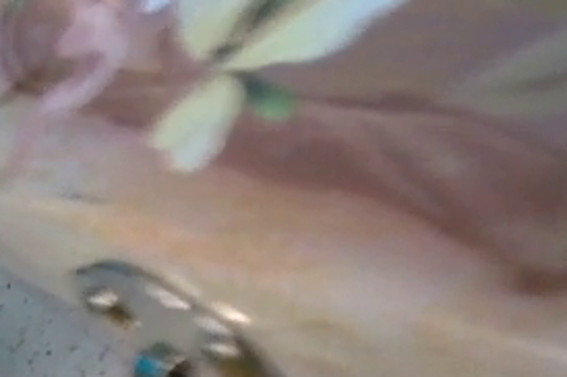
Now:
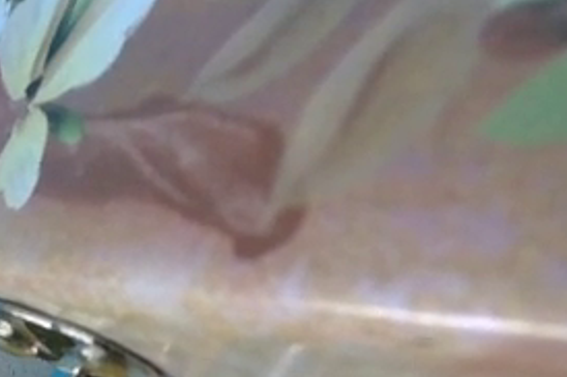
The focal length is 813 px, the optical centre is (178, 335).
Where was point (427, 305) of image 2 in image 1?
moved
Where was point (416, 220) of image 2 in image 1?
moved
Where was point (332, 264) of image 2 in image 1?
moved
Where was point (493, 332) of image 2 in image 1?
moved
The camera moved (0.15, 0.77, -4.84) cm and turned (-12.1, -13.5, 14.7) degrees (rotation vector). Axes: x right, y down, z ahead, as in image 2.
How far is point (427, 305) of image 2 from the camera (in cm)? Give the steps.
Same point in image 1: it moved, so can't triangulate
Depth by eye ≈ 4.6 cm
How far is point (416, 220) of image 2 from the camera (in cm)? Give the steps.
Same point in image 1: it moved, so can't triangulate
Depth by eye ≈ 4.7 cm
